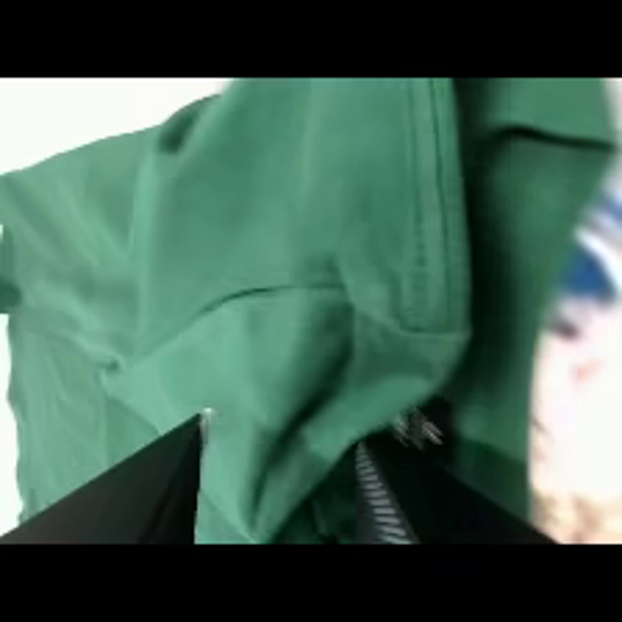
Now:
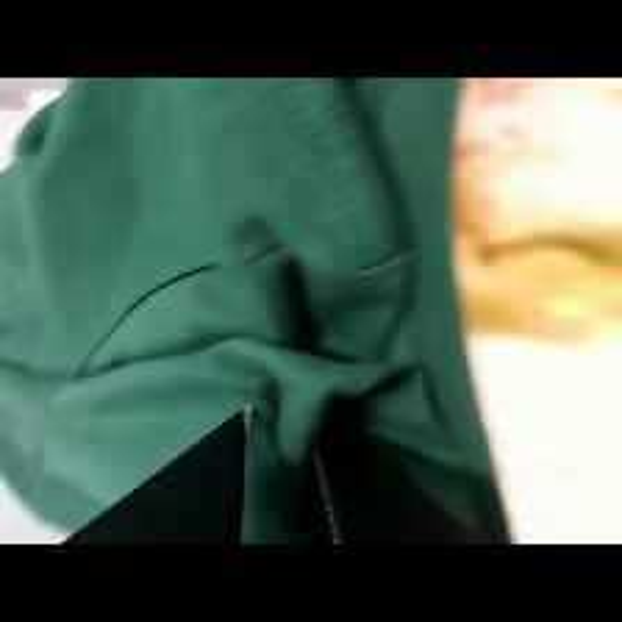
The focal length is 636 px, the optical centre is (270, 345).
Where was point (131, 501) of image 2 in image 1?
on the gripper
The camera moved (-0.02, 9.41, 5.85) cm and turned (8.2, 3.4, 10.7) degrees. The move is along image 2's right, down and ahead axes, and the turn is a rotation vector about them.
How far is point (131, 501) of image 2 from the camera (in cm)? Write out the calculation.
Same point in image 1: it moves with the camera, so can't triangulate
Depth by eye: about 13.5 cm
